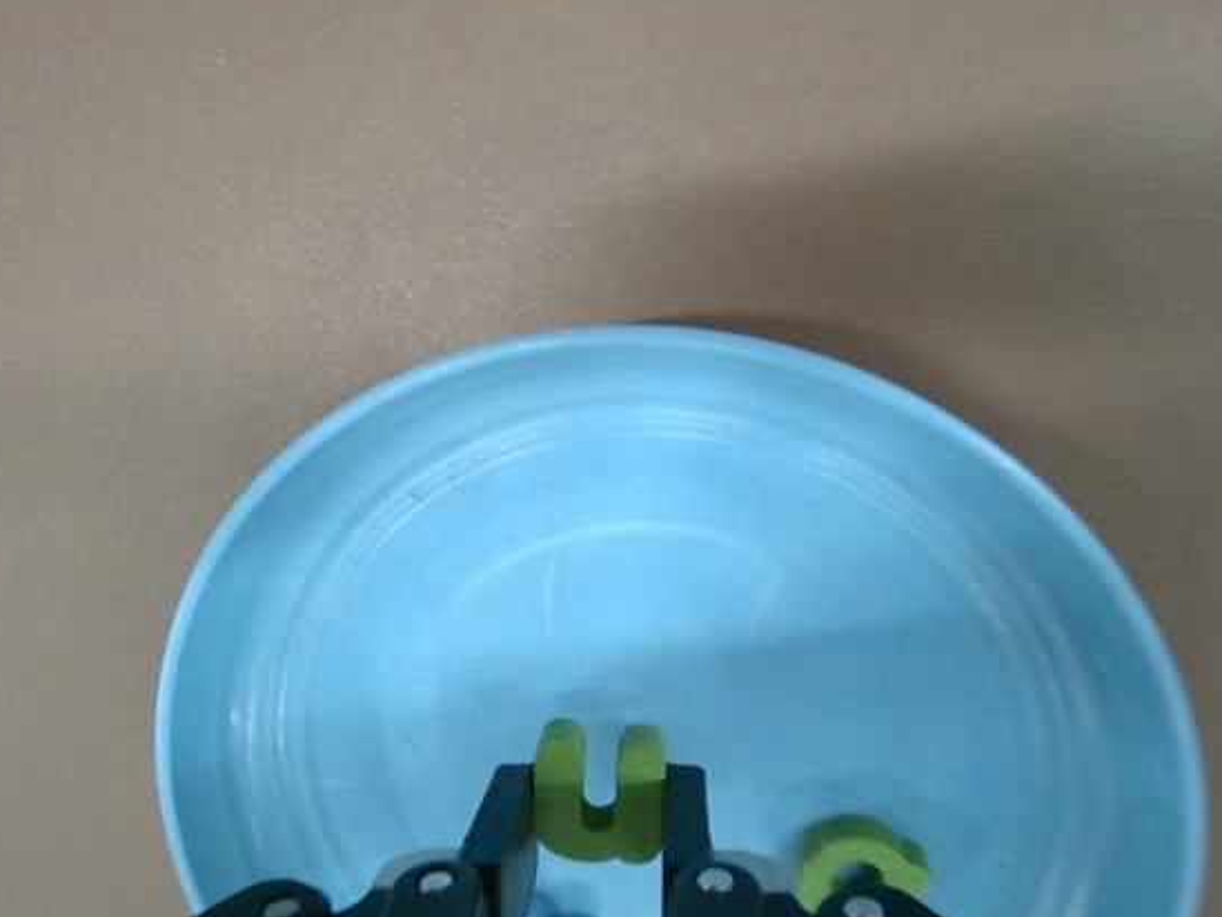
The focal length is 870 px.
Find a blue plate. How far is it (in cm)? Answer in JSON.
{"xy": [720, 539], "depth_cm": 16.9}
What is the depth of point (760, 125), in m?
0.151
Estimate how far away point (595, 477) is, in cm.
16.8
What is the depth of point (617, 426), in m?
0.162
